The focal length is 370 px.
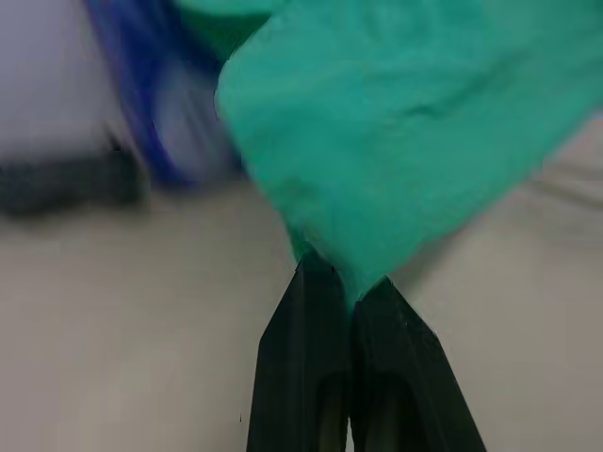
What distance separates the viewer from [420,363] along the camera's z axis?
0.203ft

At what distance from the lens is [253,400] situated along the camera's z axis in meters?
0.059

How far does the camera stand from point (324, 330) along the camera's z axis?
0.212ft

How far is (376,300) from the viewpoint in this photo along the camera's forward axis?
7.0cm

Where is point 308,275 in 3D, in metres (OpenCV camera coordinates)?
(0.001, 0.009, 0.073)

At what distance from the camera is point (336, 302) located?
0.070 meters

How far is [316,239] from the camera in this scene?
77 millimetres

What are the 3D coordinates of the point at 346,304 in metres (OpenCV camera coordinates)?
(0.009, 0.015, 0.073)

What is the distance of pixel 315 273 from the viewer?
7.3 centimetres

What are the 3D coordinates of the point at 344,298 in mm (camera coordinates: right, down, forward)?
(8, 14, 74)

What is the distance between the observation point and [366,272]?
0.074 m

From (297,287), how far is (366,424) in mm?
27

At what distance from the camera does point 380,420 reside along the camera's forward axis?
0.208ft
